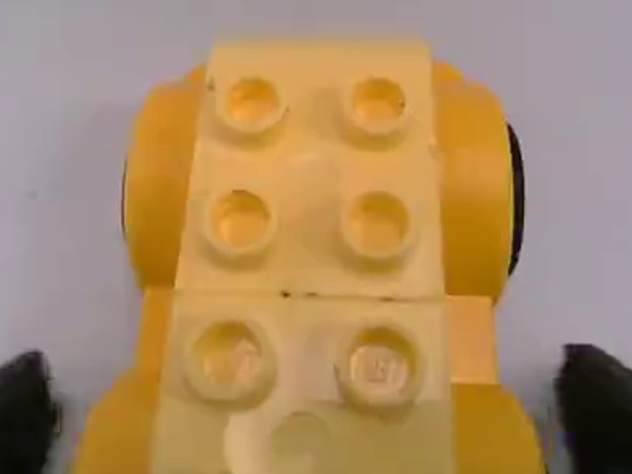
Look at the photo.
Report the horizontal and vertical correction that brings the gripper in line with the car located at (308,247). Report lengths in cm. Round it. Answer in JSON. Count left and down as positive. -> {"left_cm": 0, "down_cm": -3}
